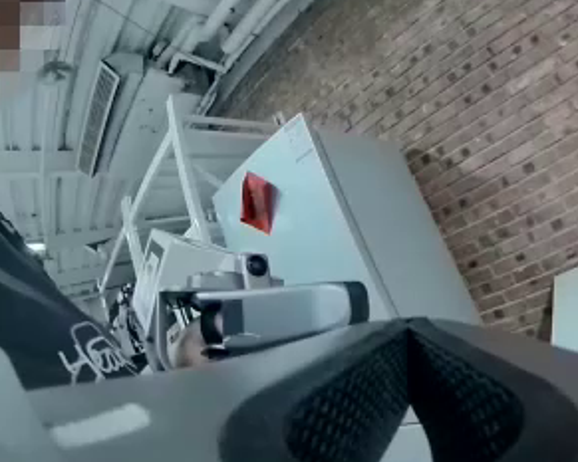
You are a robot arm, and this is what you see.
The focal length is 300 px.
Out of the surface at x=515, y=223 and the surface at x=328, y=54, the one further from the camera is the surface at x=328, y=54.
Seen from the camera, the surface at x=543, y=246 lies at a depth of 0.808 m.
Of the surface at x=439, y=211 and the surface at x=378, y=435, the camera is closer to the surface at x=378, y=435.
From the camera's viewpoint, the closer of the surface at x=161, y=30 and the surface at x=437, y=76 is the surface at x=437, y=76.
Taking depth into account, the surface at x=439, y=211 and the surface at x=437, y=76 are 0.560 m apart.
